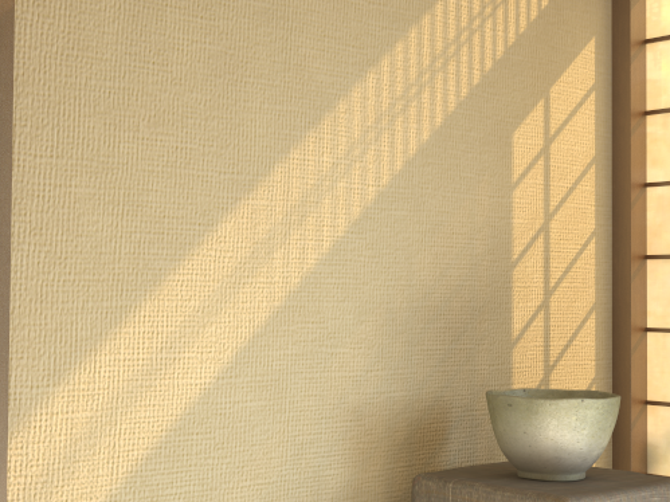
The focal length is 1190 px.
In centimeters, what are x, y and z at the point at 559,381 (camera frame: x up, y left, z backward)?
(-43, -73, -395)

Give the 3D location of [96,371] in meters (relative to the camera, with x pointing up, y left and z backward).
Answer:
(-0.28, 0.56, -2.77)

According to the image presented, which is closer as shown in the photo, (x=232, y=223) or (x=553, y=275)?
(x=232, y=223)

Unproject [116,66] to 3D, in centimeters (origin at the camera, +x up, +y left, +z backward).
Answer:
(44, 52, -283)

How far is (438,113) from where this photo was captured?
11.8ft

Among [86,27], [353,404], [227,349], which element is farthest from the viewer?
[353,404]

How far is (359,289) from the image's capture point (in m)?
3.35

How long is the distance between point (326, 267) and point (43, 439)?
37.5 inches

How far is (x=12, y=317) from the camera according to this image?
263cm

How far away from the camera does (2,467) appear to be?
8.27ft

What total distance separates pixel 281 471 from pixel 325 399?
0.24m

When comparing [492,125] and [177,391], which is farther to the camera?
[492,125]

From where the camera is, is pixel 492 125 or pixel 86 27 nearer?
pixel 86 27

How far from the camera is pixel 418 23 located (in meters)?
3.54

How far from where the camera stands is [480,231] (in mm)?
3702

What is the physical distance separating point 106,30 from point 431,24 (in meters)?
1.14

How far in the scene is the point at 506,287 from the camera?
378cm

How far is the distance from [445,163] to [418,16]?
0.44 metres

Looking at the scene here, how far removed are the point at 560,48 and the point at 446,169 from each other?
71 centimetres

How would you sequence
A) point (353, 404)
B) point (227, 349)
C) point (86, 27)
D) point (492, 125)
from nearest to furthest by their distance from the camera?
point (86, 27)
point (227, 349)
point (353, 404)
point (492, 125)

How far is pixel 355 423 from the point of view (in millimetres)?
3326

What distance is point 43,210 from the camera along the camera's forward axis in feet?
8.82

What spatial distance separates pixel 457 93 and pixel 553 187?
537 millimetres
